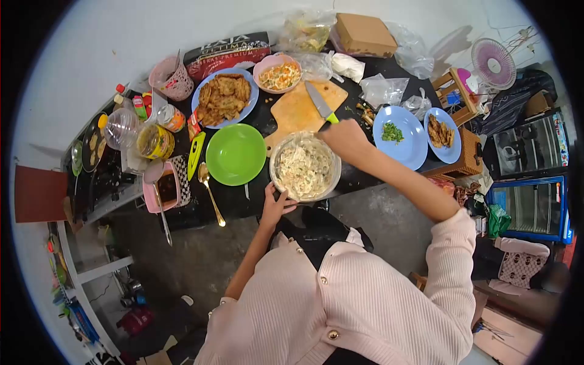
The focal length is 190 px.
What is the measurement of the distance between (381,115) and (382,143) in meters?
0.092

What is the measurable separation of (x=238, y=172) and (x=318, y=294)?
0.388m

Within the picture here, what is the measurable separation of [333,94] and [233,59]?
1.159 ft

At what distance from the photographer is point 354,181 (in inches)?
21.43

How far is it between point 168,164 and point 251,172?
28.0 cm

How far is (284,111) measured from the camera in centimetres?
52.5

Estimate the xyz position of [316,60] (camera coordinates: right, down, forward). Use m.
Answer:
(0.071, -0.445, 0.542)

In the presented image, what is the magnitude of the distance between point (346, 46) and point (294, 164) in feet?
1.469

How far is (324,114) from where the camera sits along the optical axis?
20.85 inches

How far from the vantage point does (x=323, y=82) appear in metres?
0.529

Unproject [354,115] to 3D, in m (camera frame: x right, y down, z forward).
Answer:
(0.188, -0.231, 0.551)

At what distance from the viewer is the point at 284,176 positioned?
1.709ft

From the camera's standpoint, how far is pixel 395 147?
1.788ft

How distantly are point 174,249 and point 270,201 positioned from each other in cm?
133.3

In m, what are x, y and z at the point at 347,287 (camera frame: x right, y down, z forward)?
(0.062, 0.121, 0.198)

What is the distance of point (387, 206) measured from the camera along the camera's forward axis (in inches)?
52.90

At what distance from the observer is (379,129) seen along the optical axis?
531mm

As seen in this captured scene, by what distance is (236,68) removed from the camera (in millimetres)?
516
